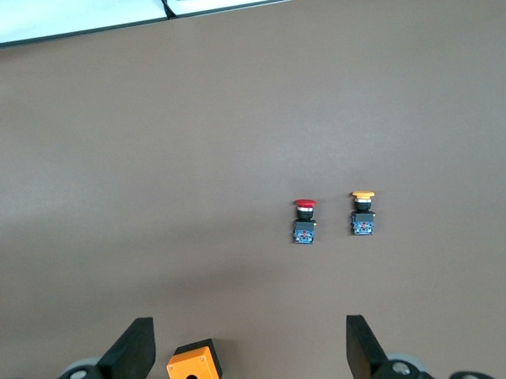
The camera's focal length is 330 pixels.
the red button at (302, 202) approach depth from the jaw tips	16.5 in
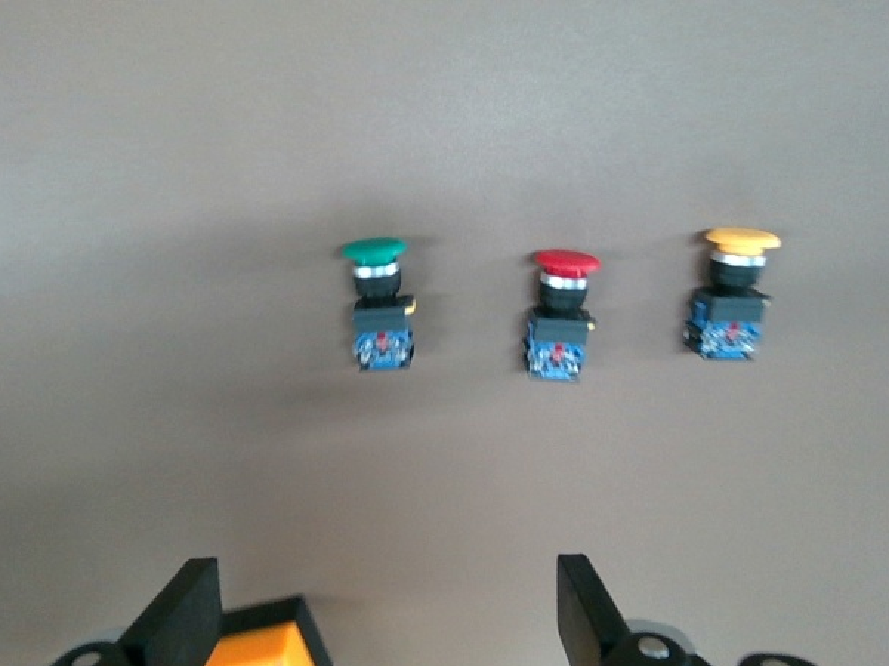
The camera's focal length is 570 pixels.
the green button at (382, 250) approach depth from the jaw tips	7.2 in
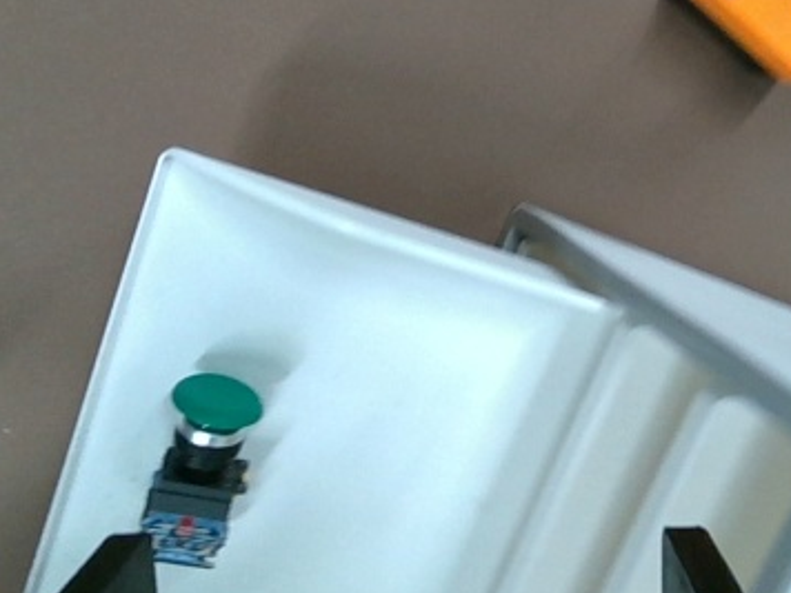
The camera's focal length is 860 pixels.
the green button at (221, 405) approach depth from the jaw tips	7.7 in
